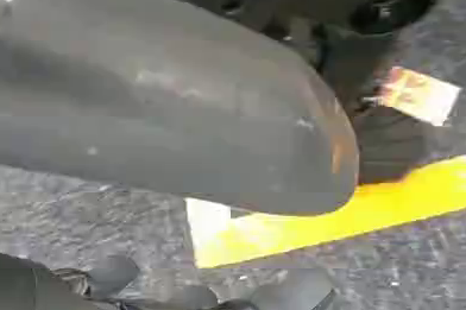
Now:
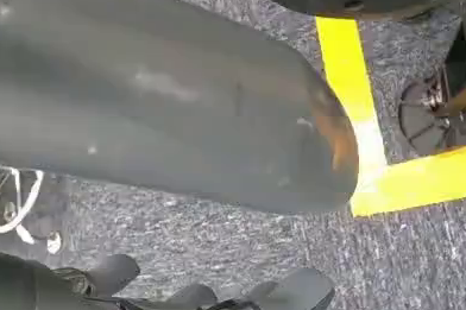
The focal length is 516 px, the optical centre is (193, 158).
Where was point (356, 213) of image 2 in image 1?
[201, 265]
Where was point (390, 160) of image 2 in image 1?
[232, 214]
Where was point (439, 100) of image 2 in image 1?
hidden
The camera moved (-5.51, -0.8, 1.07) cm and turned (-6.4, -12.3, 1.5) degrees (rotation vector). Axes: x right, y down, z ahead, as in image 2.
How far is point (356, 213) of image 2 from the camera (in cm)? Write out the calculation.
Same point in image 1: (201, 265)
Lens distortion: small
With the camera's turn undone = (201, 265) rotated by (6.4, 12.3, -1.5) degrees = (315, 206)
Disparity in x = 315 − 356 = -41 px
Pixels from centre = 315 − 193 = 122 px
Depth = (focal length × move right − pixels from centre × move ahead) ÷ disparity = (516 × (-5.51) − 122 × 1.07) ÷ (-41) = (-2843.16 − 130.54) ÷ (-41) = -2973.7 ÷ (-41) = 72.5 cm
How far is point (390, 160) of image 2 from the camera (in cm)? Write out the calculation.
Same point in image 1: (232, 214)
Lens distortion: small
With the camera's turn undone = (232, 214) rotated by (6.4, 12.3, -1.5) degrees = (347, 154)
Disparity in x = 347 − 390 = -43 px
Pixels from centre = 347 − 193 = 154 px
Depth = (focal length × move right − pixels from centre × move ahead) ÷ disparity = (516 × (-5.51) − 154 × 1.07) ÷ (-43) = (-2843.16 − 164.78) ÷ (-43) = -3007.94 ÷ (-43) = 70.0 cm
